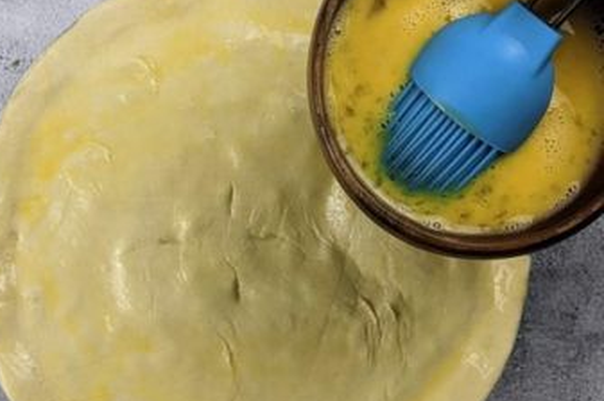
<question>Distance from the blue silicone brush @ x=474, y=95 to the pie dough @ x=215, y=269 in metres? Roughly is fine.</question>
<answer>0.18 meters.</answer>
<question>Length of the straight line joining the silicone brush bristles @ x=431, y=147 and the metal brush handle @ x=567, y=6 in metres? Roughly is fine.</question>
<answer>0.07 meters.</answer>
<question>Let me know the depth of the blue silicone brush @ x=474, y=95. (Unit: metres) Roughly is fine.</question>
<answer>0.56 meters.</answer>
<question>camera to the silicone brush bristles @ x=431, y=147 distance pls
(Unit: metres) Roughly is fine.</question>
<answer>0.57 meters.</answer>
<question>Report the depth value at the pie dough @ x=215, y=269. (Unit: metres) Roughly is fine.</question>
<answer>0.70 meters.</answer>
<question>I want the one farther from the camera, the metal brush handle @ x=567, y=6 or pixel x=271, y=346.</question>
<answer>Pixel x=271, y=346.</answer>
